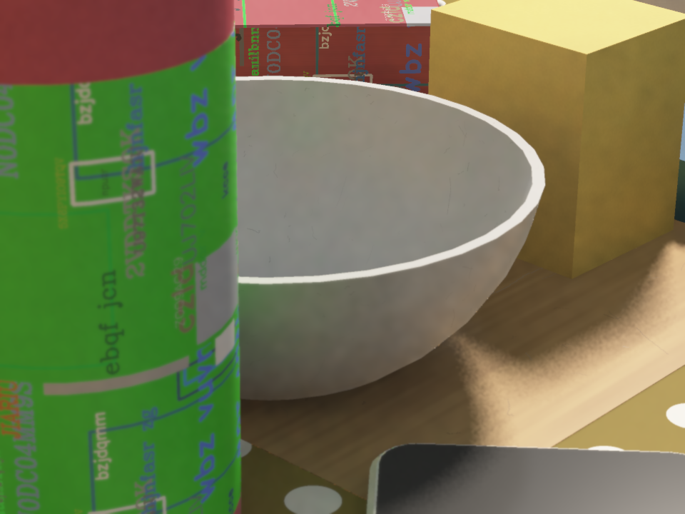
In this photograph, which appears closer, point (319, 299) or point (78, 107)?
point (78, 107)

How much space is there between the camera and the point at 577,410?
1.490 ft

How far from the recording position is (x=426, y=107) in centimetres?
50.9

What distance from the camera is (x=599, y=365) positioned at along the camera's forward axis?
1.559ft

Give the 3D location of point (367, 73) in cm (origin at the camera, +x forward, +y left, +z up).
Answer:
(64.4, -0.8, 6.2)

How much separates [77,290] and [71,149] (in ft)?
0.087

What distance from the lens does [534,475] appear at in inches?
16.17

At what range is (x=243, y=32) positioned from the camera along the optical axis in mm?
636

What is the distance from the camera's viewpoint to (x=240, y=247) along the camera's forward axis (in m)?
0.516

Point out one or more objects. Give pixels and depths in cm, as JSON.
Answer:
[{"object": "box", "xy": [336, 40], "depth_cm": 63.9}]

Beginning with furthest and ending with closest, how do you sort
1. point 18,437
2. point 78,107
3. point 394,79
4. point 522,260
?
1. point 394,79
2. point 522,260
3. point 18,437
4. point 78,107

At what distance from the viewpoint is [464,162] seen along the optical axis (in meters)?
0.499

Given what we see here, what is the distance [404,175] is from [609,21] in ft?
0.233

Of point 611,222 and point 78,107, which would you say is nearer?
point 78,107

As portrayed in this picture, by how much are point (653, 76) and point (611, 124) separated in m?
0.020

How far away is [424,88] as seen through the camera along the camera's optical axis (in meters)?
0.648

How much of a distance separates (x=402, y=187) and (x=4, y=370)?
0.190 m

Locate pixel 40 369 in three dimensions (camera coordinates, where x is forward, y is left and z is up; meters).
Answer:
(0.342, 0.054, -0.020)
